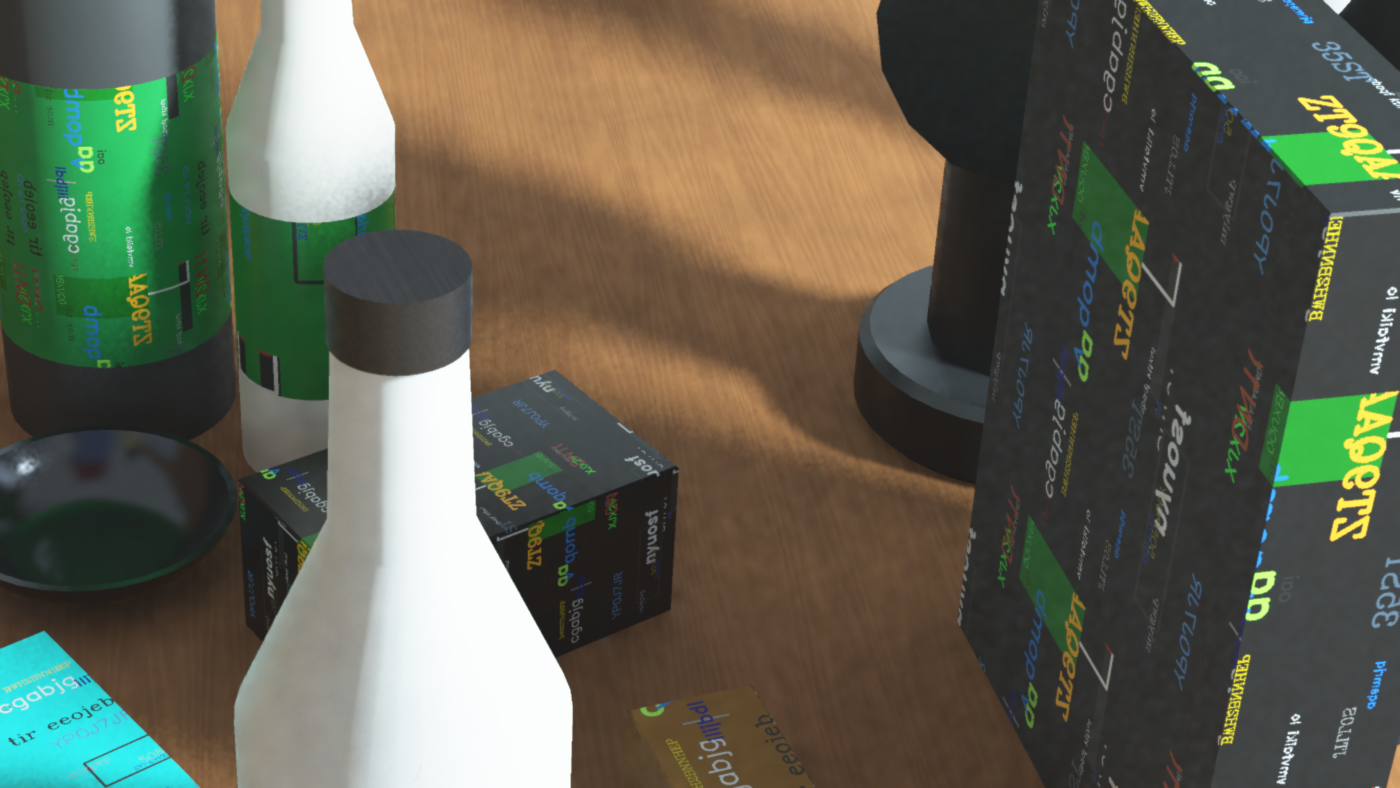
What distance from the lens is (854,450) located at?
101.7cm

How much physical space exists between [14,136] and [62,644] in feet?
0.60

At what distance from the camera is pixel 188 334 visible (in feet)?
3.20

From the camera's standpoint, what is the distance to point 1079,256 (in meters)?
0.78

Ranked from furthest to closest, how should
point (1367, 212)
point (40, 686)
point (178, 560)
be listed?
point (178, 560)
point (40, 686)
point (1367, 212)

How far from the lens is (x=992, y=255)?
3.202ft

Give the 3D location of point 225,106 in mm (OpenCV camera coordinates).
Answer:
(-228, -138, 1240)

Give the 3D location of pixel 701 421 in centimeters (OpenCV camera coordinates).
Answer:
(0.1, 1.1, 102.9)

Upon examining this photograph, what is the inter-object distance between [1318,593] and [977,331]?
0.32 m

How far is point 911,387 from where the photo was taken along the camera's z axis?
99.6 centimetres

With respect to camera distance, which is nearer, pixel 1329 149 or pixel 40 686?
pixel 1329 149

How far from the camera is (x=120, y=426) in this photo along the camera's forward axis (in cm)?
96.1

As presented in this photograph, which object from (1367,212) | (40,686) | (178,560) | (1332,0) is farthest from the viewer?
(1332,0)

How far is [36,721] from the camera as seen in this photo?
81.0cm

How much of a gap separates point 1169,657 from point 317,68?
36.1 centimetres

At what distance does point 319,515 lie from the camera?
2.801 feet

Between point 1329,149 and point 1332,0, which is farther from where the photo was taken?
point 1332,0

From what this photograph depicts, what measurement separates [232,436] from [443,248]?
49.4cm

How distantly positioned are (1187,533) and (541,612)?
0.822 feet

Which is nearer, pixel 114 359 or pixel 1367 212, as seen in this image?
pixel 1367 212

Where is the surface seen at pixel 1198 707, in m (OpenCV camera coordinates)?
(0.140, 0.088, 0.725)

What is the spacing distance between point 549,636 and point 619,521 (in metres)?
0.05

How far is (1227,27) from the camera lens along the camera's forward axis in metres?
0.71
